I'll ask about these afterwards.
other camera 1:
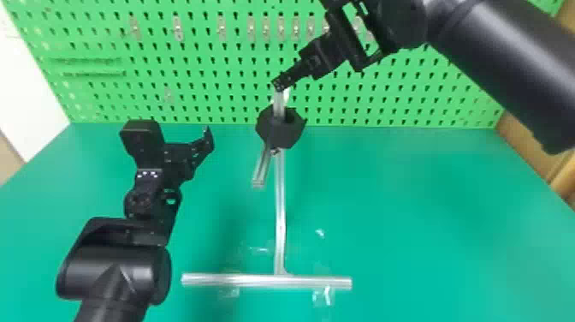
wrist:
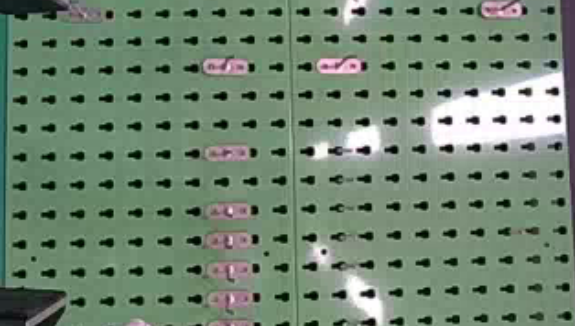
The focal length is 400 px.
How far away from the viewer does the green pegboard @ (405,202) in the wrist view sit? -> ~0.719 meters
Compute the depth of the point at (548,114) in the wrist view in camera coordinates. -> ~0.749 meters
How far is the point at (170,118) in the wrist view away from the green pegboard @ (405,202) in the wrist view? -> ~0.438 meters
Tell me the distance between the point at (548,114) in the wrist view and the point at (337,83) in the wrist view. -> ~0.387 meters
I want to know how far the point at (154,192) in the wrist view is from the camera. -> ~0.669 meters
